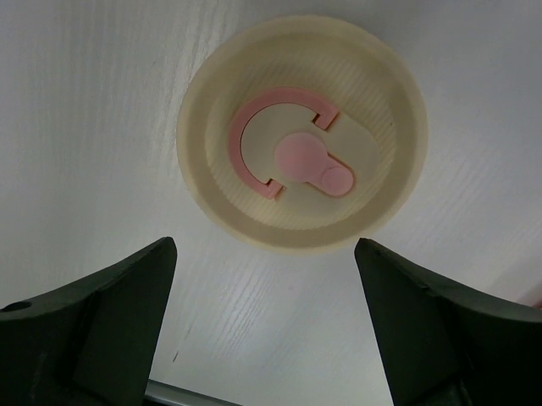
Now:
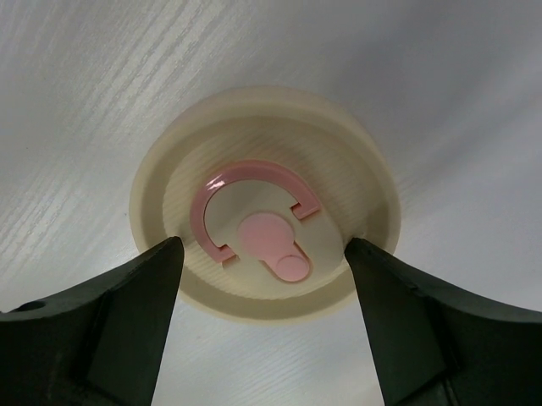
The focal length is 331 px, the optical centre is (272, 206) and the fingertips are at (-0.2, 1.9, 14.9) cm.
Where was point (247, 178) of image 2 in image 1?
[264, 106]
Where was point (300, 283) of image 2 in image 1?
[350, 194]
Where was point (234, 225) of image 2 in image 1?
[270, 157]
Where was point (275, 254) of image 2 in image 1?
[316, 171]
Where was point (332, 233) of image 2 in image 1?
[359, 131]
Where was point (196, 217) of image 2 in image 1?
[236, 163]
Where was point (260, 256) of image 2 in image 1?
[303, 178]
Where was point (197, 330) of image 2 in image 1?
[285, 277]
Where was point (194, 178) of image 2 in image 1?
[223, 128]
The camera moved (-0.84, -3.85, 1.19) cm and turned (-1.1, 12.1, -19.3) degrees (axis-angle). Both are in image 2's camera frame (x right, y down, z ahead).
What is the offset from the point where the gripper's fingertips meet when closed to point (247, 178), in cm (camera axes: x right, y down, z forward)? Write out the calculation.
Same point in image 1: (264, 106)
Lens distortion: small
With the camera's turn undone = (264, 106) rotated by (1.1, -12.1, 19.3) degrees = (230, 89)
Disparity in y = 89 − 178 = -89 px
Pixels from centre = 89 − 206 = -117 px
Depth = (focal length × move down − pixels from centre × move ahead) / disparity = (331 × (-3.85) − (-117) × 1.19) / (-89) = (-1274.35 − (-139.23)) / (-89) = -1135.12 / (-89) = 12.8 cm
Right of the camera = (x − centre x) × depth / focal length = (247 − 272) × 12.8 / 331 = -1.0 cm
Down from the camera = (y − centre y) × depth / focal length = (178 − 206) × 12.8 / 331 = -1.1 cm
Offset = (right, down, depth) − fingertips = (-1.0, -1.1, 12.8) − (-0.2, 1.9, 14.9) = (-0.8, -3.0, -2.1) cm
Between the fingers? no
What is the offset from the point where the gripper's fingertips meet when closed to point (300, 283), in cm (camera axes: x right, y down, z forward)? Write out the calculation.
Same point in image 1: (350, 194)
Lens distortion: small
With the camera's turn undone = (350, 194) rotated by (1.1, -12.1, 19.3) degrees = (281, 202)
Disparity in y = 202 − 283 = -81 px
Pixels from centre = 202 − 206 = -4 px
Depth = (focal length × move down − pixels from centre × move ahead) / disparity = (331 × (-3.85) − (-4) × 1.19) / (-81) = (-1274.35 − (-4.76)) / (-81) = -1269.59 / (-81) = 15.7 cm
Right of the camera = (x − centre x) × depth / focal length = (300 − 272) × 15.7 / 331 = 1.3 cm
Down from the camera = (y − centre y) × depth / focal length = (283 − 206) × 15.7 / 331 = 3.7 cm
Offset = (right, down, depth) − fingertips = (1.3, 3.7, 15.7) − (-0.2, 1.9, 14.9) = (1.5, 1.8, 0.8) cm
Between the fingers? maybe
